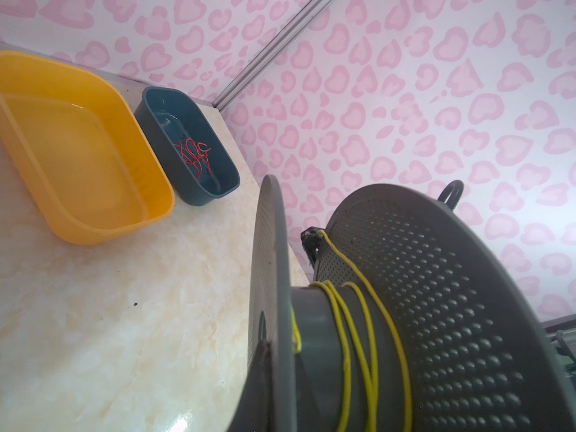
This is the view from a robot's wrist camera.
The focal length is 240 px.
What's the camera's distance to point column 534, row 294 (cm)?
About 69.3 cm.
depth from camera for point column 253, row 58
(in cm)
About 74.4 cm.
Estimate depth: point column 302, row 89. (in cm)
About 75.7 cm.
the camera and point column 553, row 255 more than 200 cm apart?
No.
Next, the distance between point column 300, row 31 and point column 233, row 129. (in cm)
About 35.2 cm.
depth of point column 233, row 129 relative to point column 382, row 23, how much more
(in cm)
About 20.4 cm.
